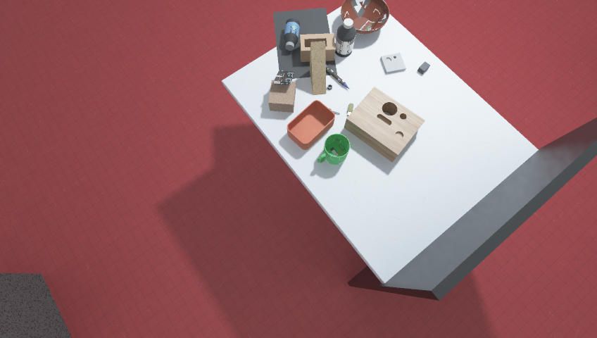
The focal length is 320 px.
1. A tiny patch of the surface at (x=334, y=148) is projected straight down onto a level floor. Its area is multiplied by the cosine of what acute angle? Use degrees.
0°
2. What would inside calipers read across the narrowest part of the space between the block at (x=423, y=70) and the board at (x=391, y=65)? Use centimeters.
4.1 centimeters
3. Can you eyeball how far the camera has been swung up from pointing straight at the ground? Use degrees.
19°
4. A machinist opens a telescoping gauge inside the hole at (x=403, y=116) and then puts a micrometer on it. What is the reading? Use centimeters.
2.1 centimeters
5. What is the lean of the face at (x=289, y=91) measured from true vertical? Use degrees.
90°
